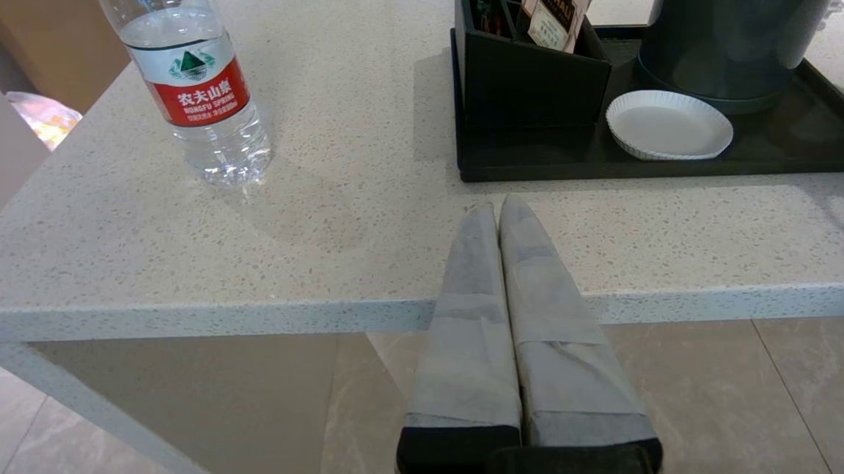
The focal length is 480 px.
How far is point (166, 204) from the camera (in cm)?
36.5
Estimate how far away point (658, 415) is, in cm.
109.7
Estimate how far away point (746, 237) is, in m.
0.33
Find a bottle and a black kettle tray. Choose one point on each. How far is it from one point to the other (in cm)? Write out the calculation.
Bottle: at (160, 9), depth ≈ 27.3 cm
Black kettle tray: at (812, 134), depth ≈ 41.2 cm
Offset across the image ≈ 48.4 cm
Depth offset = 41.2 - 27.3 = 13.9 cm
Distance = √(offset across the image² + depth offset²) = √(48.4² + 13.9²) = 50.4 cm
